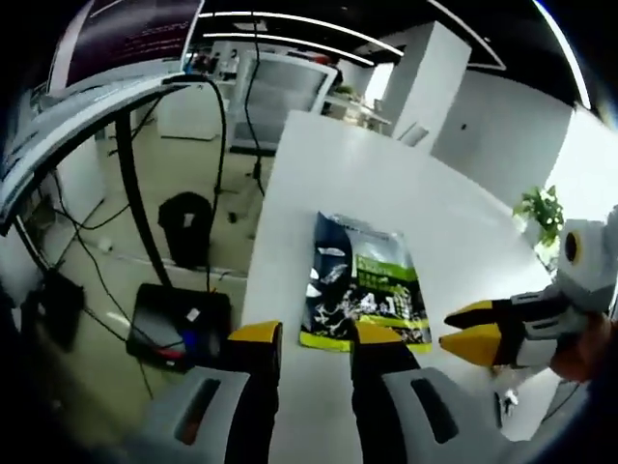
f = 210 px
camera-to-point (192, 338) distance: 0.600 m
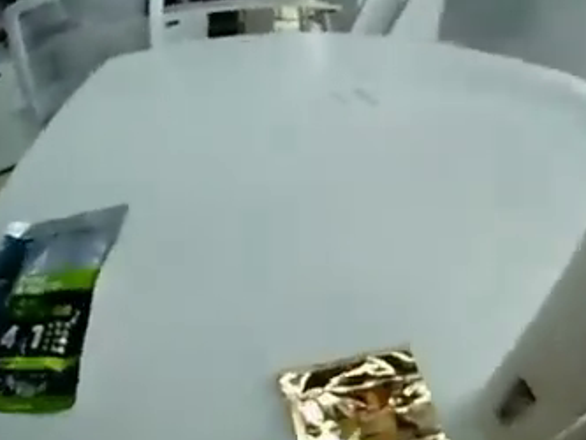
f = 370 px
camera-to-point (507, 88) distance: 0.635 m
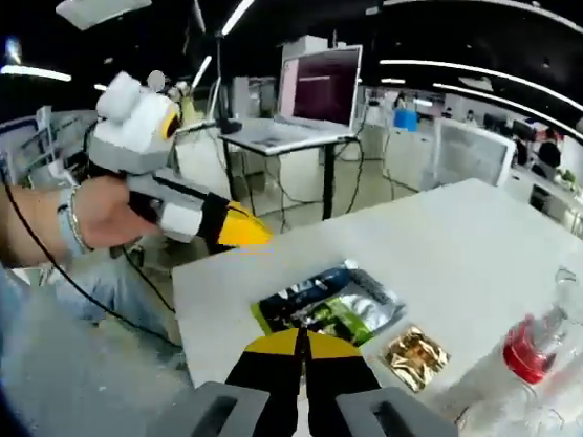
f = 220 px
camera-to-point (410, 189) distance: 2.500 m
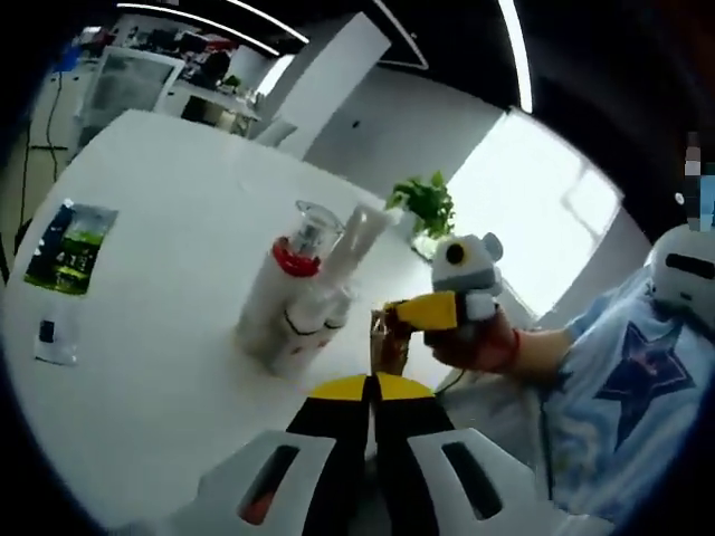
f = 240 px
camera-to-point (416, 84) distance: 2.678 m
